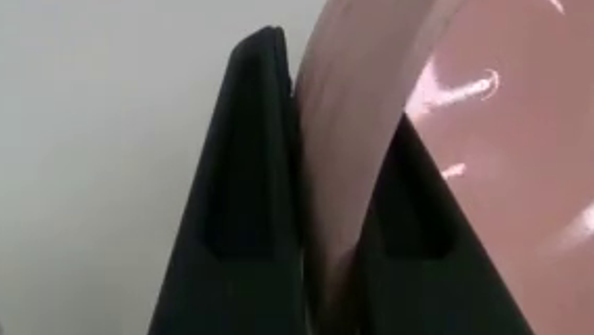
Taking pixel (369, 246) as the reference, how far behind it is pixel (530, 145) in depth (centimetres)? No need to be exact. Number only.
9
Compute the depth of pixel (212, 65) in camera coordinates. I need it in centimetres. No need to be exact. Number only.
36
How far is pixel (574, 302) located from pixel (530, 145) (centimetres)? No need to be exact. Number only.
4
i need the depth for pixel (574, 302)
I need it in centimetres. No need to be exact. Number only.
17
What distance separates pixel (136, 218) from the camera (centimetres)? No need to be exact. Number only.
30
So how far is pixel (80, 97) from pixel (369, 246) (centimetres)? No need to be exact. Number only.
27
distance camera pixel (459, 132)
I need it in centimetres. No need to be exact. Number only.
16
